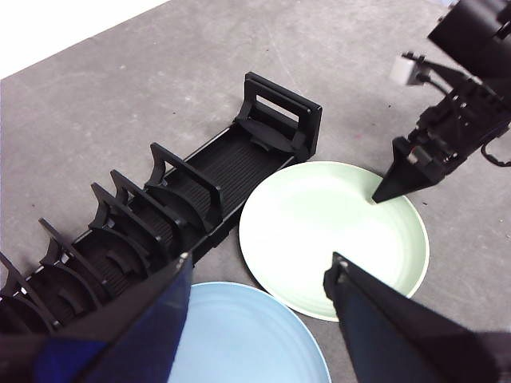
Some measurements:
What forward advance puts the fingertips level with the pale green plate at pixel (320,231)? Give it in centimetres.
Roughly 26.1 cm.

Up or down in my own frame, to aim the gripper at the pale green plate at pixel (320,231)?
Down.

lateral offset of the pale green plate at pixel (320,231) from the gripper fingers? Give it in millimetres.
Right by 68 mm.

